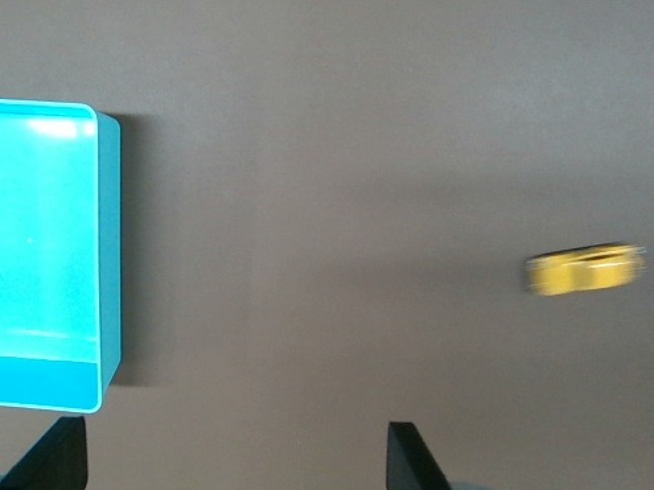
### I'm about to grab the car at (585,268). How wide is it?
Looks like 5.3 centimetres.

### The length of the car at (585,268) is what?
I'd say 13.9 centimetres.

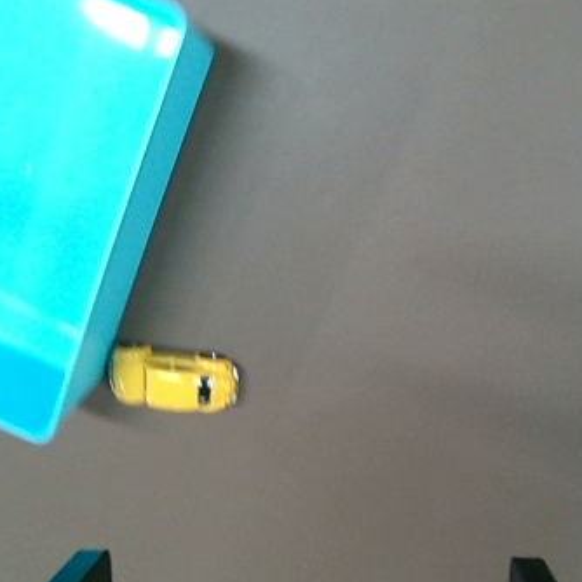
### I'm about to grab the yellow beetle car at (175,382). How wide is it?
Looks like 5.2 centimetres.

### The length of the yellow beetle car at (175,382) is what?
I'd say 11.3 centimetres.

